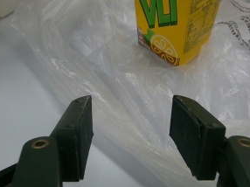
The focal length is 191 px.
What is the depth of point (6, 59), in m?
0.25
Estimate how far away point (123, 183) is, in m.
0.14
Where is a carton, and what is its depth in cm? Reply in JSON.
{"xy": [174, 30], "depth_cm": 15.9}
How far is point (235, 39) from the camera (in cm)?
19.0
